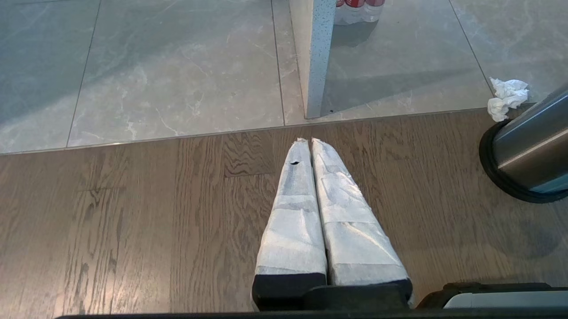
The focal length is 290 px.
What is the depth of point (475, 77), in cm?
85.9
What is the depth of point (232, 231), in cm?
70.0
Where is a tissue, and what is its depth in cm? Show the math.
Position in the image: (511, 92)
Endpoints: (489, 99), (523, 101)
Span in the image = √((523 - 489)² + (101 - 99)²) = 34 px
Physical span ≈ 8.8 cm
Depth = focal length × physical span / span in the image = 290 × 8.8 / 34 = 75.1 cm
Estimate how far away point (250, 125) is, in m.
0.82
